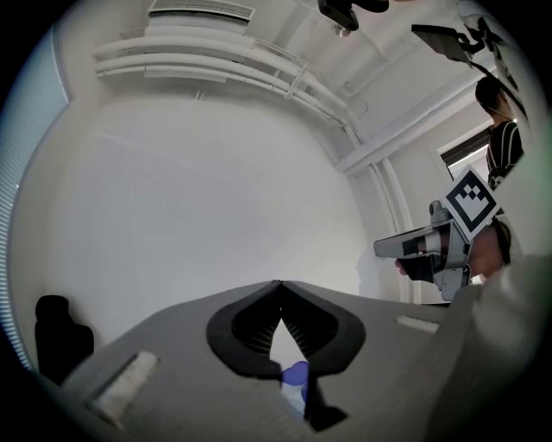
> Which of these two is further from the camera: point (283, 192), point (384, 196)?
Point (384, 196).
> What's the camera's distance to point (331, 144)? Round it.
5 ft.
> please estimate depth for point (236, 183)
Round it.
3 ft.
